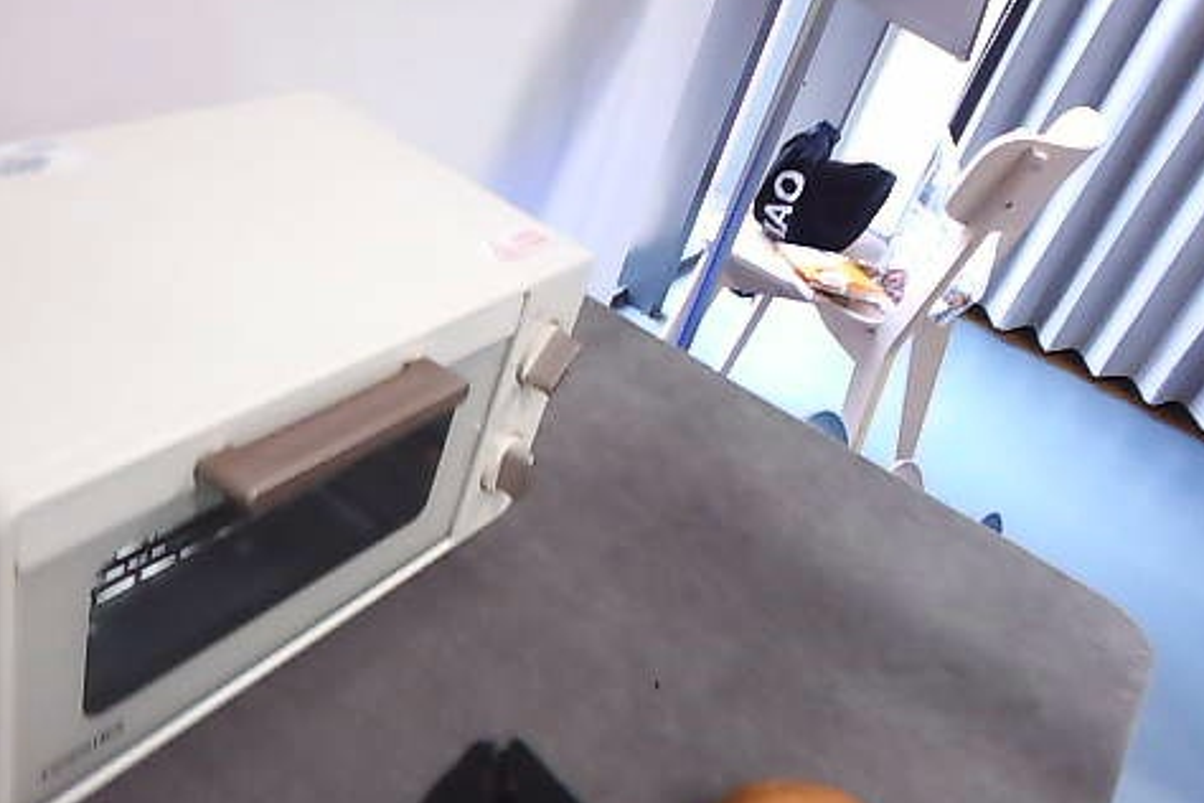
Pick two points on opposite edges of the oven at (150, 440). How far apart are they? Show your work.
Real size ≈ 28.0 cm
Opposite edges: (93, 129), (202, 716)
Apparent size = √((202 − 93)² + (716 − 129)²) = 597 px
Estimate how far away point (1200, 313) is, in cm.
292.7
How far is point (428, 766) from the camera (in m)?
0.580
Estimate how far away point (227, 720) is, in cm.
57.0
